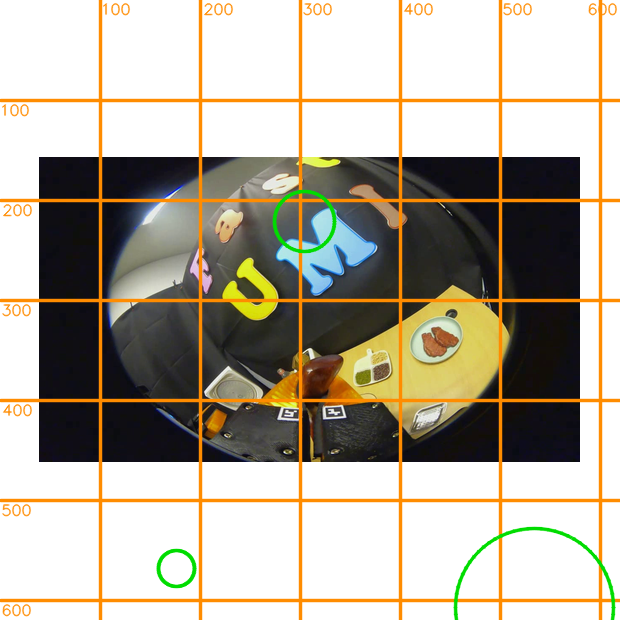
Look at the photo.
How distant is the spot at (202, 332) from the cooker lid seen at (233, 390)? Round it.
About 0.67 m apart.

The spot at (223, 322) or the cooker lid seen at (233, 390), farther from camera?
It would be the spot at (223, 322).

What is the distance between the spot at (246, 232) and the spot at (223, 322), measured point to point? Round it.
It's about 0.68 m.

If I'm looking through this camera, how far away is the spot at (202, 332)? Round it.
Looks like 0.82 m.

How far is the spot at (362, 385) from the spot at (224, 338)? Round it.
Around 0.93 m.

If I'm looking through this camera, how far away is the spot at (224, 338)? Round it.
It's roughly 0.84 m from the lens.

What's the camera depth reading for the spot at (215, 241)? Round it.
Somewhere near 0.61 m.

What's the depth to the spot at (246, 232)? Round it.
Estimated at 0.55 m.

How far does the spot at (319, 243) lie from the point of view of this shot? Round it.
Around 0.50 m.

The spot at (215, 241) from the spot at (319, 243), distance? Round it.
It comes to 0.70 m.

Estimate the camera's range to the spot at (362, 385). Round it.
It's about 0.42 m away.

